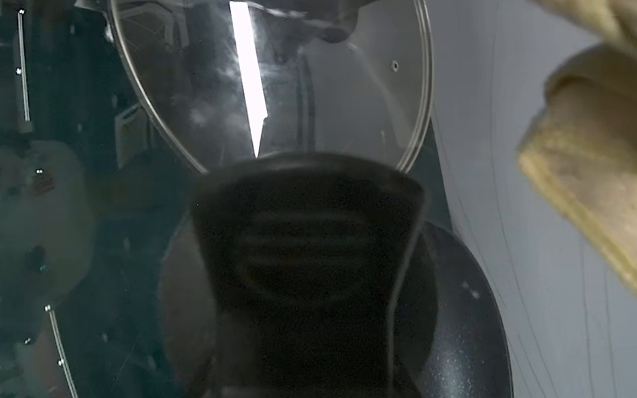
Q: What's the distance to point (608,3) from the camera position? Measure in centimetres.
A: 6.6 cm
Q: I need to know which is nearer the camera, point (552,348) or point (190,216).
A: point (190,216)
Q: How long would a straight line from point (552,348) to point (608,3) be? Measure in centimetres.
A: 57.8 cm
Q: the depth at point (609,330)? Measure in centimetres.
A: 52.6 cm
